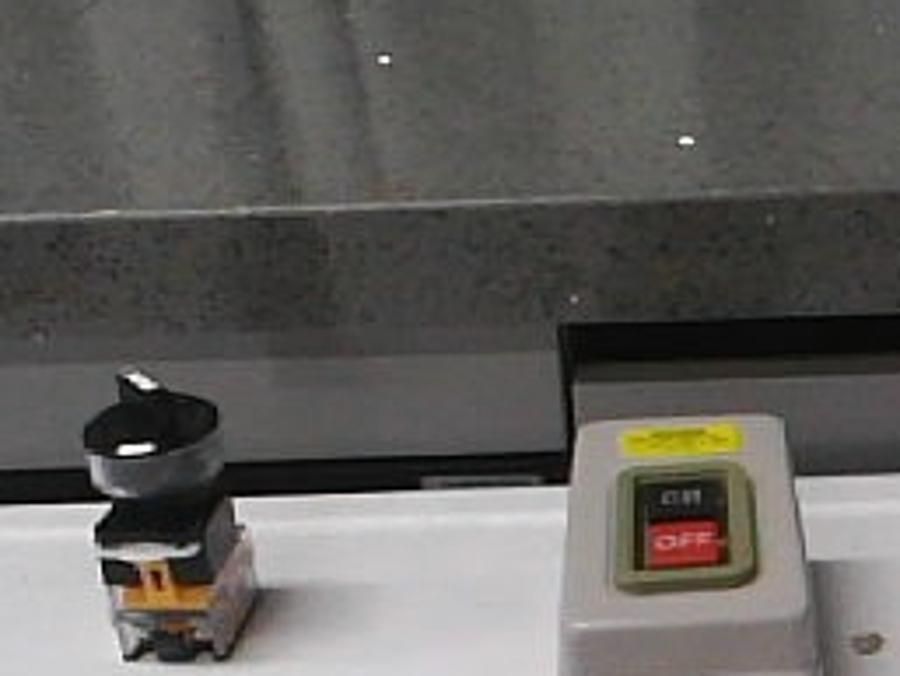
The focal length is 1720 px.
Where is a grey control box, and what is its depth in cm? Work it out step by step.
Location: (688, 604)
Endpoints: (563, 605), (812, 599)
Size in the image = sqrt((812 - 563)^2 + (605 - 599)^2) = 249 px
True size ≈ 5.5 cm
Distance = focal length * true size / size in the image = 1720 * 5.5 / 249 = 38.0 cm
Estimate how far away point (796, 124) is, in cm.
53.8
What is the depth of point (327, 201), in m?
0.50
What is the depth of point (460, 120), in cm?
56.2
